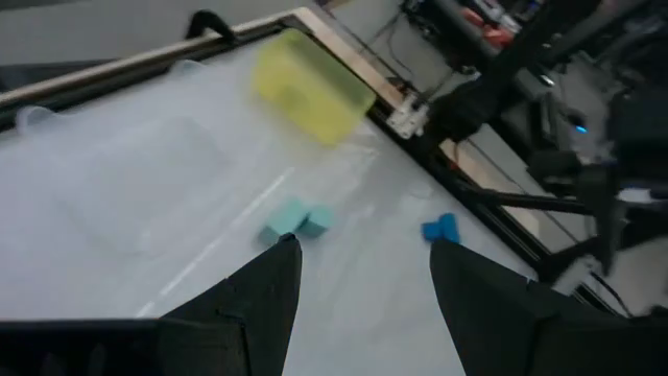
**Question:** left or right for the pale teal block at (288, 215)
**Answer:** left

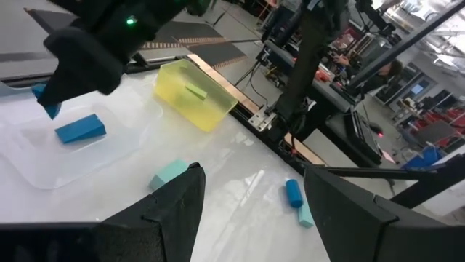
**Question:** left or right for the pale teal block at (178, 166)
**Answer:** left

